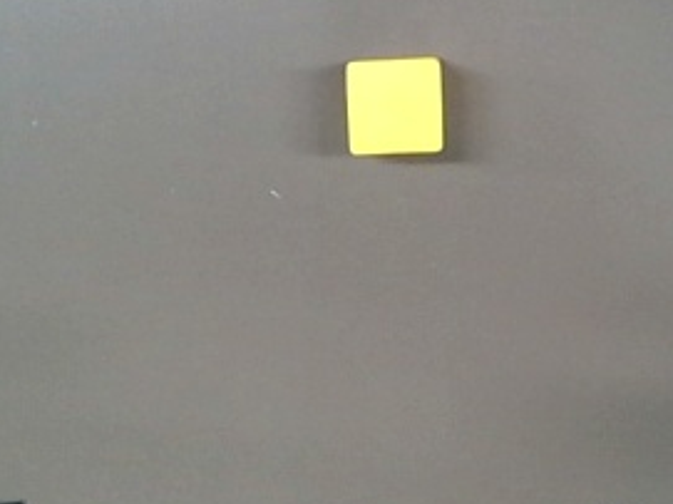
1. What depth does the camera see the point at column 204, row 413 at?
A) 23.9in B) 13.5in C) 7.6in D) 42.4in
A) 23.9in
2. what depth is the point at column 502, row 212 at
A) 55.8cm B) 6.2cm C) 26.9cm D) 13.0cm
A) 55.8cm
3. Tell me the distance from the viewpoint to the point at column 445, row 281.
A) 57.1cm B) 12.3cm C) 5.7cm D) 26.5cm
A) 57.1cm
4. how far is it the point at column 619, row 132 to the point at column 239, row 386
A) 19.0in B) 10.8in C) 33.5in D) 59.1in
B) 10.8in
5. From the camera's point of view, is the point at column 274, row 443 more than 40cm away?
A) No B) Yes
B) Yes
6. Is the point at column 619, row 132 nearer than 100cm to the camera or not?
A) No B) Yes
B) Yes
